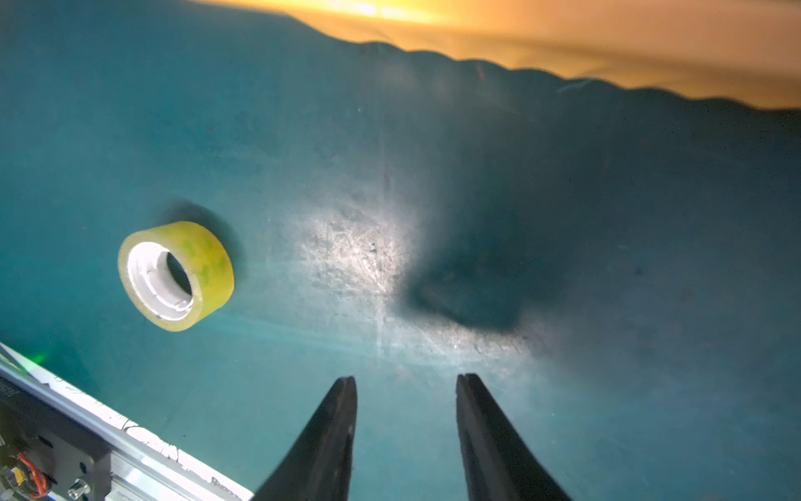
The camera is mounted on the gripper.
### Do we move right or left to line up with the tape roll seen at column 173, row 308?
left

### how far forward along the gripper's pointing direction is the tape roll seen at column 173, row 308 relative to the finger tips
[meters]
0.039

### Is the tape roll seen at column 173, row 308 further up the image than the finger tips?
yes

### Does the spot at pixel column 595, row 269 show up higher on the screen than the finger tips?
yes

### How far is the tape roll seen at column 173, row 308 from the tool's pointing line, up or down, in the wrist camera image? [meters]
0.006 up

